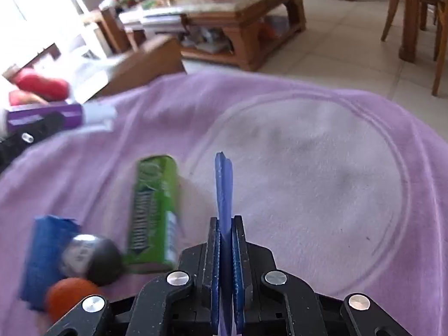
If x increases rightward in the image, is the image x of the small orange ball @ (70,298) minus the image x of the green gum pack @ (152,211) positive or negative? negative
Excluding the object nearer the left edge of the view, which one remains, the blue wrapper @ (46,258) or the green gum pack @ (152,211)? the green gum pack
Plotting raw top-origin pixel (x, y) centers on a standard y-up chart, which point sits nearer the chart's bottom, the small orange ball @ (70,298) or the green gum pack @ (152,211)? the green gum pack
